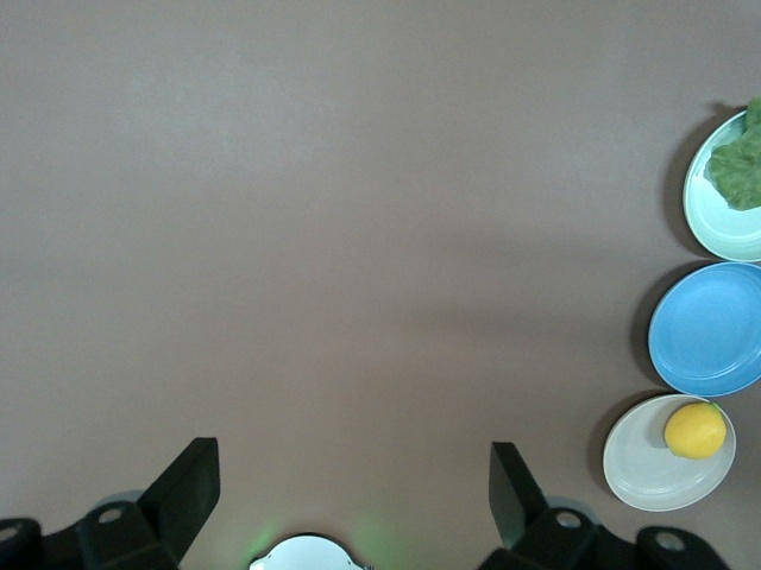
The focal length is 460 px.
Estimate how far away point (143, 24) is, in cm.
53.9
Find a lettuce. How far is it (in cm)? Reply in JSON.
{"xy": [733, 165], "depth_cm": 58.6}
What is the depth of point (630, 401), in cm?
67.6
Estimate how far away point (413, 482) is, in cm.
69.8
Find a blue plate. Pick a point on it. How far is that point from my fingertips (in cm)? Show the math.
Where the fingertips would meet: at (355, 464), depth ≈ 16.4 cm
Blue plate: at (704, 341), depth ≈ 64.3 cm
Ahead = object depth - fingertip depth = 64.3 - 16.4 = 47.9 cm
Right of the fingertips ≈ 46.1 cm
Down from the fingertips ≈ 1.0 cm
Distance = √(ahead² + right² + down²) = √(47.9² + 46.1² + 1.0²) = 66.5 cm
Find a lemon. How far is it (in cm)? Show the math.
Pixel: (696, 428)
Edges: (686, 406), (703, 457)
Size in the image = √((703 - 686)² + (457 - 406)²) = 54 px
True size ≈ 7.3 cm
Distance = focal length × true size / size in the image = 460 × 7.3 / 54 = 62.2 cm
